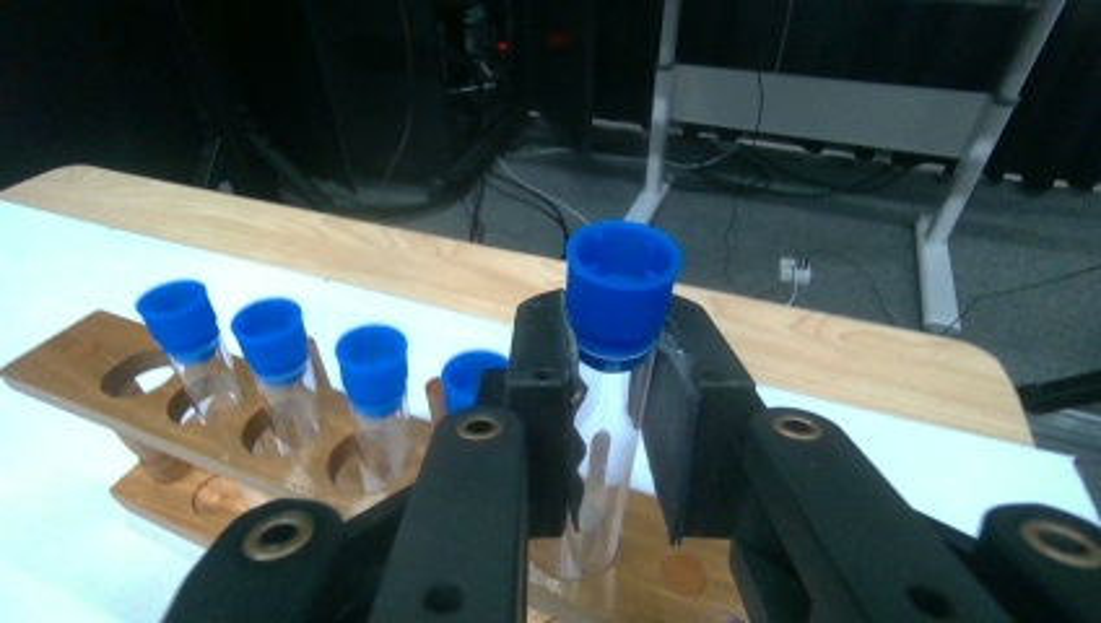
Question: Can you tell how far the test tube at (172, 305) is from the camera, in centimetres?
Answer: 14.9 centimetres

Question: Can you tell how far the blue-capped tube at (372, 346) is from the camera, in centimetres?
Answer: 13.5 centimetres

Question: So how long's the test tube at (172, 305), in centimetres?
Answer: 4.2 centimetres

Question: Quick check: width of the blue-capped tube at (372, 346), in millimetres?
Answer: 13 millimetres

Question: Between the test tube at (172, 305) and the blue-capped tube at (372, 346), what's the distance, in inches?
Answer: 2.4 inches

